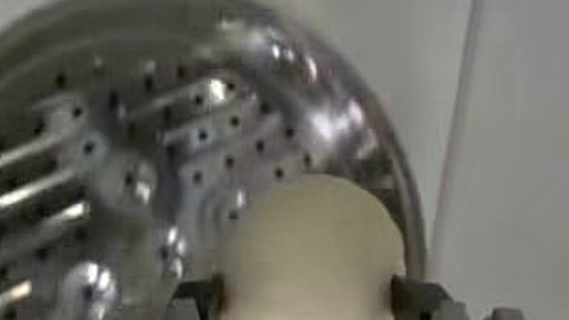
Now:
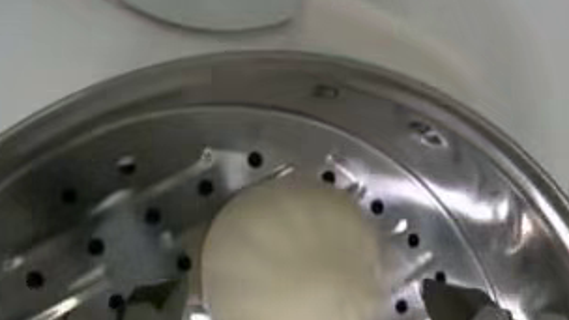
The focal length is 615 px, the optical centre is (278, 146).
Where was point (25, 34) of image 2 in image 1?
[30, 3]
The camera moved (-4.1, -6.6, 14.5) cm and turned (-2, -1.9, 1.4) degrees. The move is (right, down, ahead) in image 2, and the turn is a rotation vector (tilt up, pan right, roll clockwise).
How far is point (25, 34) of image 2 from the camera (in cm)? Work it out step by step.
Match in image 1: (30, 3)
Lens distortion: small
Corrected for the turn = (30, 3) rotated by (2, 1.9, -1.4) degrees = (48, -12)
Parallax in y = -12 − 34 = -46 px
Pixels from centre = -12 − 146 = -158 px
Depth = (focal length × move down − pixels from centre × move ahead) / parallax = (615 × (-6.6) − (-158) × 14.5) / (-46) = (-4059 − (-2291)) / (-46) = -1768 / (-46) = 38.4 cm
